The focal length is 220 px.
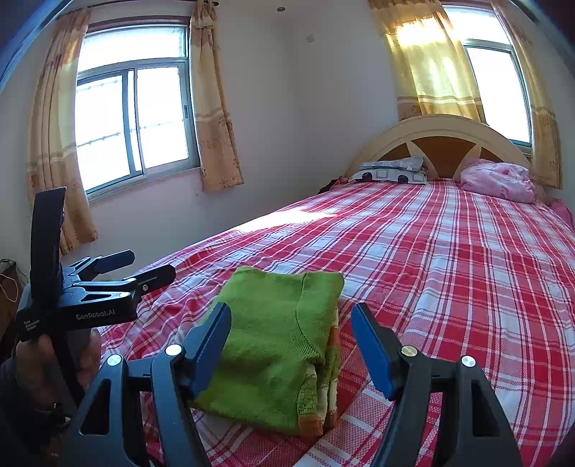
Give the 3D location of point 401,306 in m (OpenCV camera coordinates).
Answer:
(0.180, 0.096, 0.314)

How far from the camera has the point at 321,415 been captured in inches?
6.40

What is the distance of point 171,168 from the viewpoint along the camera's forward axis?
4.404ft

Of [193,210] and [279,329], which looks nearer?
[279,329]

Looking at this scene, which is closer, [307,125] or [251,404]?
[251,404]

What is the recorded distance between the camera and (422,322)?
265 mm

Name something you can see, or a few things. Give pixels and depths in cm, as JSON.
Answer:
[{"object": "garment", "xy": [273, 345], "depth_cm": 23.3}]

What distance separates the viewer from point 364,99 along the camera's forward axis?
1.579m

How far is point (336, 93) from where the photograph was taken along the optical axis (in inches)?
67.35

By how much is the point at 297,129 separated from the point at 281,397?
7.547ft

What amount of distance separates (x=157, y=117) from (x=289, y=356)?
171.4 cm

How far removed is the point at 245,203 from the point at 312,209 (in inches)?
36.65

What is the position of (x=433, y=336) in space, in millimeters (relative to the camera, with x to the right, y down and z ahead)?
(195, 122, 234)

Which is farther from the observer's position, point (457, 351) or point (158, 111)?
point (158, 111)

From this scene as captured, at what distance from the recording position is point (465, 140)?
1113 millimetres

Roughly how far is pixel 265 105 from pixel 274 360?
204.4cm

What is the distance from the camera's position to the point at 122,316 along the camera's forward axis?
104 mm

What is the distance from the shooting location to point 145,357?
285 millimetres
